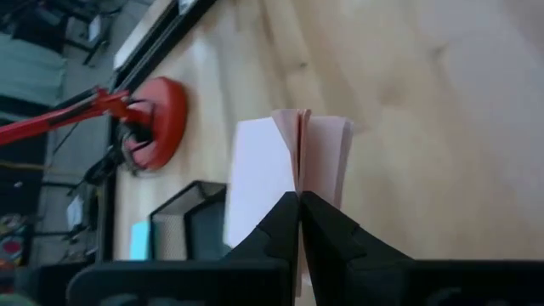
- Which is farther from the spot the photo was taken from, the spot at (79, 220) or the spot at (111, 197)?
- The spot at (79, 220) is farther.
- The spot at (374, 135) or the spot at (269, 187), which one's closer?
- It's the spot at (269, 187).
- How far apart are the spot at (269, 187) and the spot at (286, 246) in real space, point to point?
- 6.5 centimeters or so.
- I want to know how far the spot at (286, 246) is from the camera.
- Maybe 6.3 centimeters.
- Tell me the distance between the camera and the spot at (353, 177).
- I'd say 22.6 centimeters.
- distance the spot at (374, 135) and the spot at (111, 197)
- About 49.9 centimeters, straight-line.
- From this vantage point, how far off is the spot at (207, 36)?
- 41.6 centimeters.
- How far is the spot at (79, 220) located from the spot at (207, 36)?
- Somewhere around 325.1 centimeters.
